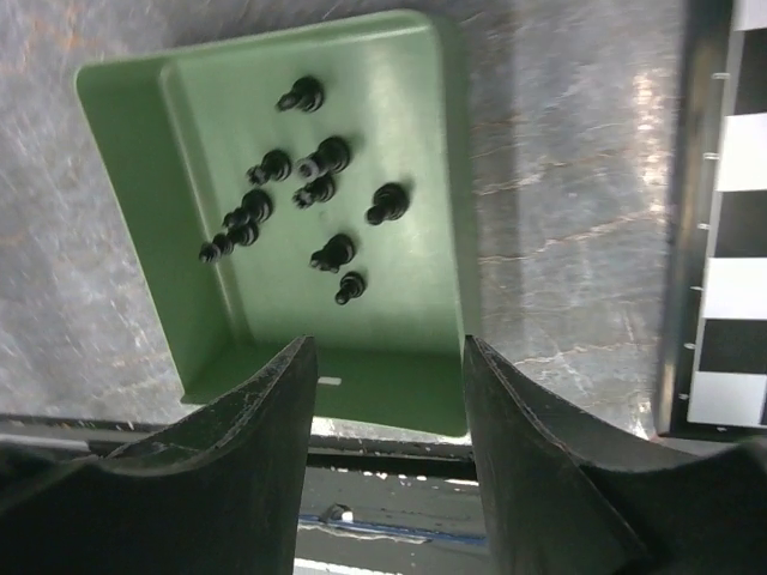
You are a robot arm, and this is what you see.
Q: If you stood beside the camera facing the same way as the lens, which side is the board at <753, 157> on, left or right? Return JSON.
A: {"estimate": "right"}
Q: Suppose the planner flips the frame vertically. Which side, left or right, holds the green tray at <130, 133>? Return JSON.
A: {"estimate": "left"}
